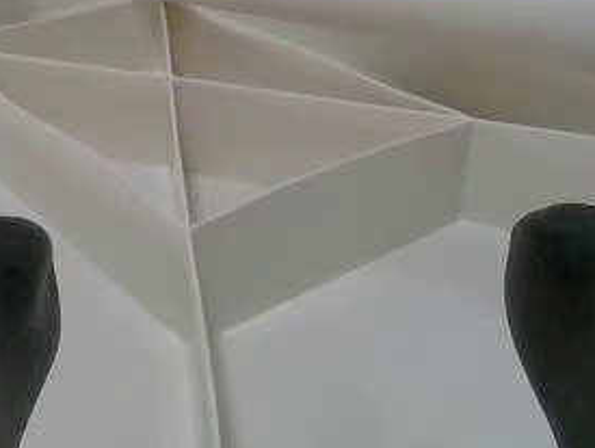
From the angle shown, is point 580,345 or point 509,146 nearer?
point 580,345

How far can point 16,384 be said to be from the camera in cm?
8.7

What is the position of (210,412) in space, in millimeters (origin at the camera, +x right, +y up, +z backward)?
(-19, -41, -193)

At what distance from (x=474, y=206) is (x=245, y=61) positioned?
107 mm

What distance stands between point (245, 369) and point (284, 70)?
134 mm

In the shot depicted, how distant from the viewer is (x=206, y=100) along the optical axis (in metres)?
0.288

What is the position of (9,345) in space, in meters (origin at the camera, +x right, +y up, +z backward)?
(-0.028, -0.012, -0.084)

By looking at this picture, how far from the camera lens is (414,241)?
10.58 inches

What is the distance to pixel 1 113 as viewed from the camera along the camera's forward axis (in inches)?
10.91

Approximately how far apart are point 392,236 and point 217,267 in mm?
62

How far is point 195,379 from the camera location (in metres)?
0.209

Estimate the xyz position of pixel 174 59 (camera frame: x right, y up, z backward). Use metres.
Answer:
(-0.050, 0.066, -0.355)

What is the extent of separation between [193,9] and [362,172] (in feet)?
0.428

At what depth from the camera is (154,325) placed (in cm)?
23.2

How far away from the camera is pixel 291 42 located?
12.62 inches

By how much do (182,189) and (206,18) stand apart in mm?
91

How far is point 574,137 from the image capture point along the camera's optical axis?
26.4 cm

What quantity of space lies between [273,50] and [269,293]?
0.116 metres

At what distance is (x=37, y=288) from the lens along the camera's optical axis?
9.2 centimetres
